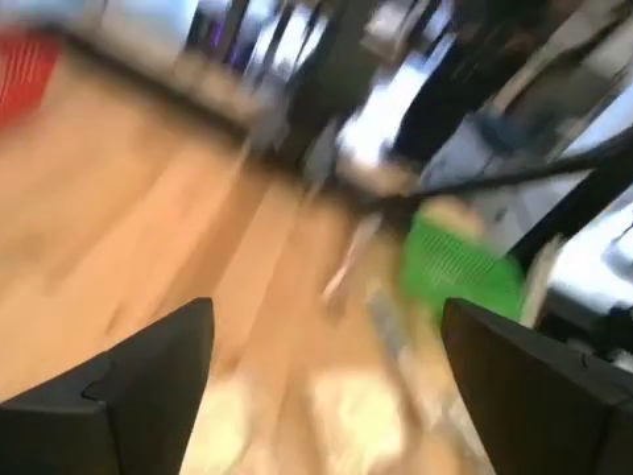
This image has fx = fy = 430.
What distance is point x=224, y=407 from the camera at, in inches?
about 12.3 in
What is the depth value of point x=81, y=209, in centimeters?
about 38.1 cm
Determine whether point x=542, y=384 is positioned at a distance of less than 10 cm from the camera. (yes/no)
yes
